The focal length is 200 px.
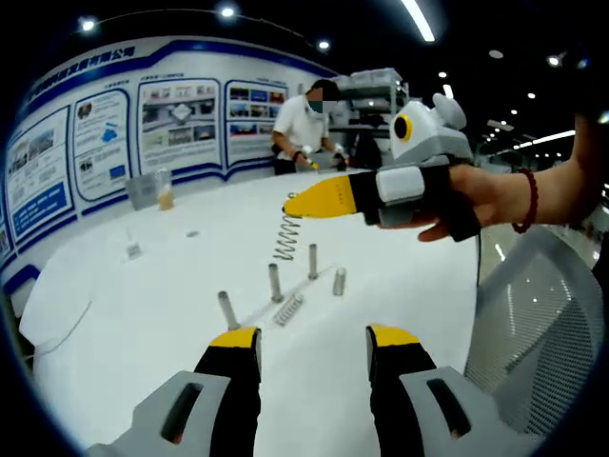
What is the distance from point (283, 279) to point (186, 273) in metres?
0.181

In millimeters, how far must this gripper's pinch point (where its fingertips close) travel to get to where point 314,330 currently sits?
117

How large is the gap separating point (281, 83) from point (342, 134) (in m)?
1.513

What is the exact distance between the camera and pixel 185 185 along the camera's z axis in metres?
1.836

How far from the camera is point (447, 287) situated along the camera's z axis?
0.271 m

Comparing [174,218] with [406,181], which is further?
[174,218]

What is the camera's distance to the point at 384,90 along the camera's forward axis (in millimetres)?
1923

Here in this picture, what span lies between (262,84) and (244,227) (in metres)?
2.468

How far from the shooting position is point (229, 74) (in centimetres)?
167.3

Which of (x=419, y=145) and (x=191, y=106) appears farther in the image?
(x=191, y=106)

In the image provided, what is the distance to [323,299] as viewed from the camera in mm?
270

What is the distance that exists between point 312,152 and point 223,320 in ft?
5.236

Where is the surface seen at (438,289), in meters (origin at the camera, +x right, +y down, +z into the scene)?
(0.206, 0.091, 0.269)

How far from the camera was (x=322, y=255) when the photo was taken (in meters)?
0.380

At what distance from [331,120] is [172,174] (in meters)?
2.129

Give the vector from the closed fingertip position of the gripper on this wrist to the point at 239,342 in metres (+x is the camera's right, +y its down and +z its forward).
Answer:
(-0.038, -0.005, -0.031)

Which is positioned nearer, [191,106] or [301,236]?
[301,236]

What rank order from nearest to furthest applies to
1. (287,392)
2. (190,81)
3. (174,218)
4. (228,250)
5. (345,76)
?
1. (287,392)
2. (228,250)
3. (174,218)
4. (190,81)
5. (345,76)

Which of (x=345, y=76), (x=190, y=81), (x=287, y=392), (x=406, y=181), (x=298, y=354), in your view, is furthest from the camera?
(x=345, y=76)

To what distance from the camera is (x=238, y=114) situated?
78.15 inches

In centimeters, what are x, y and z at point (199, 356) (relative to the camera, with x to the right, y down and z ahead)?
(-12.4, 13.8, 17.0)

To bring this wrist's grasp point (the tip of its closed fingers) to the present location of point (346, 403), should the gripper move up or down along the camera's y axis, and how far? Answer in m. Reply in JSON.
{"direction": "down", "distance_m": 0.095}

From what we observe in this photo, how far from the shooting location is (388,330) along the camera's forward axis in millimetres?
91

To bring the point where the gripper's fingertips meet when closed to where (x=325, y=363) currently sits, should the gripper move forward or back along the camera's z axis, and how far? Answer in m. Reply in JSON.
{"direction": "forward", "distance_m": 0.061}

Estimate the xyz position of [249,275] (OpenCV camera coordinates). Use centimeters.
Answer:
(-9.9, 6.9, 31.9)

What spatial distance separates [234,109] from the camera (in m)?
1.917

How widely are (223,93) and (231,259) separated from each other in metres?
2.286
